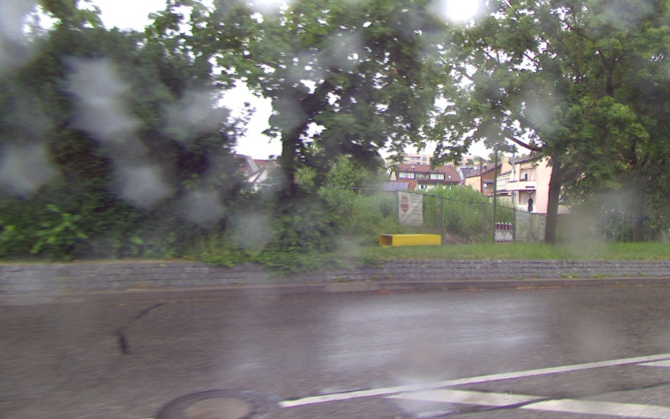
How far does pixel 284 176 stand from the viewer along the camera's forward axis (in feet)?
32.2

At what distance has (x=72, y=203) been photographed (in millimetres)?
8060

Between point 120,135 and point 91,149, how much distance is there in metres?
0.50

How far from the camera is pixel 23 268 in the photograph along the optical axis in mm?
7321

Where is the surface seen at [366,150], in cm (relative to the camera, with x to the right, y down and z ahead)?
(61, -107, 999)

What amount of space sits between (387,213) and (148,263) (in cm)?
1216

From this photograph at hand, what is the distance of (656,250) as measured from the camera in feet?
39.5

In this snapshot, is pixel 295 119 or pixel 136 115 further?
pixel 295 119

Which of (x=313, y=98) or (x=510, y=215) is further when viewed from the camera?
(x=510, y=215)

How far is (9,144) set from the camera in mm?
7729

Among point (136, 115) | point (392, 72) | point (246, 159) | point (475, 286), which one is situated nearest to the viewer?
point (136, 115)

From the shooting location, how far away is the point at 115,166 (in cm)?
820

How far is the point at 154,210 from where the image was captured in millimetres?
8498

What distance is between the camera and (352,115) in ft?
25.8

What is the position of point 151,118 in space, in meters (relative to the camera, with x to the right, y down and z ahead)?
(-2.65, -1.27, 7.81)

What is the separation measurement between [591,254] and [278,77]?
289 inches

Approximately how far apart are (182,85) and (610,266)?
9.04 m

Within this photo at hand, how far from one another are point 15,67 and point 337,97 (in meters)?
4.85

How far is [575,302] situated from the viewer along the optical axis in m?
7.64

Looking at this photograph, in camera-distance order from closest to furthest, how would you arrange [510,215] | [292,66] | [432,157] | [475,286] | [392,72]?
[292,66]
[475,286]
[392,72]
[432,157]
[510,215]

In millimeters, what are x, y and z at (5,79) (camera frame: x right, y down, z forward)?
(-4413, -1680, 7331)

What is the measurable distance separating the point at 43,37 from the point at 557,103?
443 inches

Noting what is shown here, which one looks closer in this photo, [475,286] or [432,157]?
[475,286]
